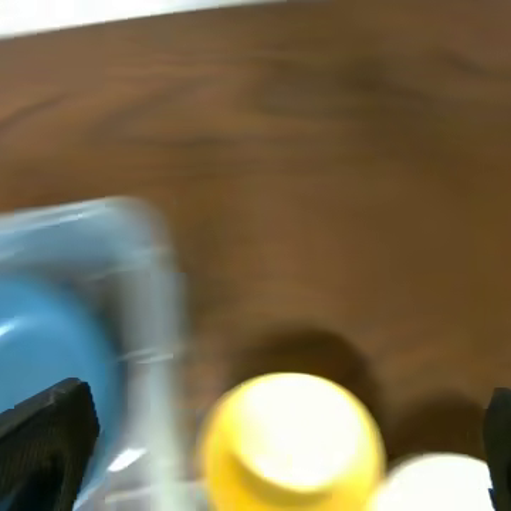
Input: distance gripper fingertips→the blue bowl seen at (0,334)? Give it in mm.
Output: The straight-line distance between the gripper tips and the blue bowl is 348 mm.
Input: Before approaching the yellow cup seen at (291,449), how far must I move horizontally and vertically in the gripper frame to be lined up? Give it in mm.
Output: In gripper coordinates, pointing the fingers straight at the yellow cup seen at (291,449) calls for a shift of 6 mm to the right and 212 mm down.
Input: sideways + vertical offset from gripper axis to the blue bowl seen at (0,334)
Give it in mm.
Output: Aligning the claw with the blue bowl seen at (0,334) in the tool frame takes 224 mm to the left and 136 mm down.
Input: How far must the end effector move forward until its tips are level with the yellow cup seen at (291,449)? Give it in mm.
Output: Depth-wise, along the approach, the yellow cup seen at (291,449) lies in front of the fingers by 187 mm.
